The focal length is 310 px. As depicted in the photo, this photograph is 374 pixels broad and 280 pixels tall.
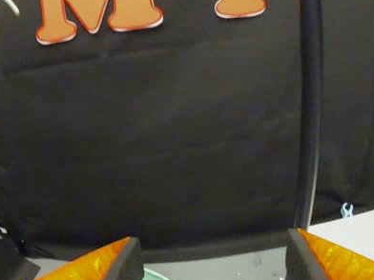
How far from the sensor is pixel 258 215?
1309 millimetres

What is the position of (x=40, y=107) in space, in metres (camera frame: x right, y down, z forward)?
(-0.477, -0.110, 0.906)

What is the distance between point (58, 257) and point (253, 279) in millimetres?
962

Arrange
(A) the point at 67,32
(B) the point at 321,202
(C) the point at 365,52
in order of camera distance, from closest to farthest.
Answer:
(A) the point at 67,32 < (C) the point at 365,52 < (B) the point at 321,202

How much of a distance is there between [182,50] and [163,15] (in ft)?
0.432

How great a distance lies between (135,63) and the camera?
0.878 meters

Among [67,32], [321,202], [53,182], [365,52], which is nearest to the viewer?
[67,32]

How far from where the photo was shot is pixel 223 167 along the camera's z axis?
113.2 centimetres

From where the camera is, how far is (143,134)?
1.013 metres

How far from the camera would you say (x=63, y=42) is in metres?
0.807

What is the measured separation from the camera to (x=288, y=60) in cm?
92.9

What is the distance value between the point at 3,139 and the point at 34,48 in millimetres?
395

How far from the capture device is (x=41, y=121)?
935 millimetres

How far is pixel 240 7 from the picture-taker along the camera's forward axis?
0.827m

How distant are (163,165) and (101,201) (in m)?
0.316

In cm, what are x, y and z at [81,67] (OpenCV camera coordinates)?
(-32.2, -24.3, 85.9)

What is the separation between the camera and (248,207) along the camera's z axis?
1269 millimetres

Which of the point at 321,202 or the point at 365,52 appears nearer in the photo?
the point at 365,52

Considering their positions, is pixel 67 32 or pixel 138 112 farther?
pixel 138 112

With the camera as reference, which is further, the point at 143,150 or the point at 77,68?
the point at 143,150

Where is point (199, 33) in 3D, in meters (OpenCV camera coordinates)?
(0.036, -0.358, 0.856)

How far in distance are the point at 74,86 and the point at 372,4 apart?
107.0cm

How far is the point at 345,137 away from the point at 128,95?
855 mm
